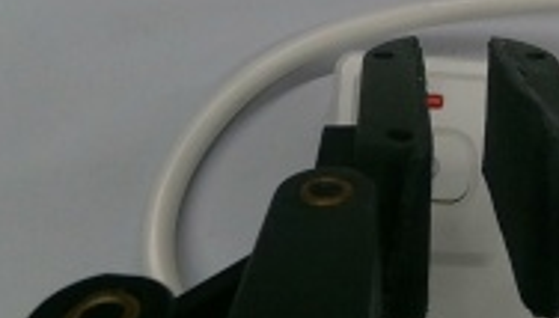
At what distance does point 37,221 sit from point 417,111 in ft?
0.338

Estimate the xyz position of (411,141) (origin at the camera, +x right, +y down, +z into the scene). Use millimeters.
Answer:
(17, -2, 80)

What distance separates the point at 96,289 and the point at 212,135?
3.43 inches

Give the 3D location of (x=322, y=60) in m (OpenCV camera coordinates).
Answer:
(0.011, -0.024, 0.159)

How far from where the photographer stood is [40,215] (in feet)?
0.519

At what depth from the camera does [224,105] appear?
0.501 feet

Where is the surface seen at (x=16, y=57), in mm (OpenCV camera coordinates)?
(-62, -25, 168)

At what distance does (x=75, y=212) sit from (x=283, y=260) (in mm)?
102

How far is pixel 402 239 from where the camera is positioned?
3.20 inches

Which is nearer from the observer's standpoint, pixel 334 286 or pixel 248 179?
pixel 334 286

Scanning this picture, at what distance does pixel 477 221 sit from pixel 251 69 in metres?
0.063

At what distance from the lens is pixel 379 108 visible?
87 millimetres

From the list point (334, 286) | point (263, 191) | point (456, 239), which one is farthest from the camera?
point (263, 191)

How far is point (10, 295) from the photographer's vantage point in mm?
155

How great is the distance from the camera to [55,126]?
0.163m

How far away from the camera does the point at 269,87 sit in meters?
0.159

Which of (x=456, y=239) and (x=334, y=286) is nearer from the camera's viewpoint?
(x=334, y=286)

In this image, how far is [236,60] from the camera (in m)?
0.162

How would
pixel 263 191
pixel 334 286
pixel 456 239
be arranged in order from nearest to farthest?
pixel 334 286 < pixel 456 239 < pixel 263 191

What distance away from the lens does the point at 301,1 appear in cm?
16.5

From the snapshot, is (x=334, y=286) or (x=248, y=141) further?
(x=248, y=141)

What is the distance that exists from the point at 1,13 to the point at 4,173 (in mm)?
41
